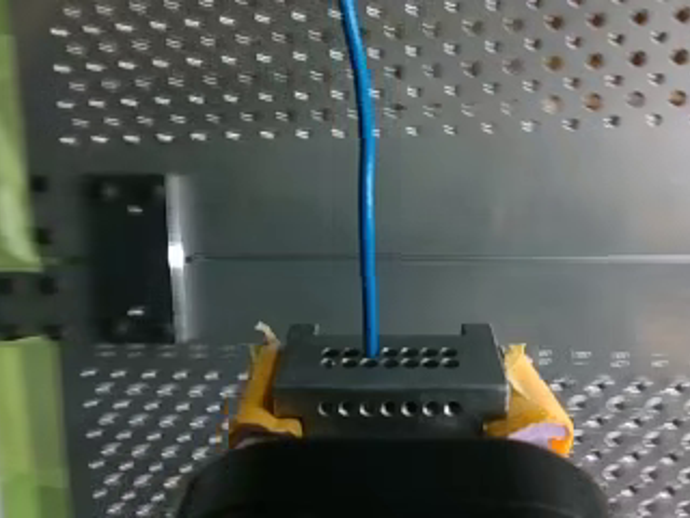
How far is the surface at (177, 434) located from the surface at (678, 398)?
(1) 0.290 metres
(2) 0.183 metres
(1)
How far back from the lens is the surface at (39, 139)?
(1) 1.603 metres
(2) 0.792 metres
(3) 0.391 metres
(3)
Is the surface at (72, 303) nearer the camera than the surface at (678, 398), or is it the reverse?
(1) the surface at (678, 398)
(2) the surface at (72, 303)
(1)
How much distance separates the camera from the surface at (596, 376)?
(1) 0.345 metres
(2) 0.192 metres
(1)
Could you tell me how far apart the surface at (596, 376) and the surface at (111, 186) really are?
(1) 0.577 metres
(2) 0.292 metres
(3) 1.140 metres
(2)
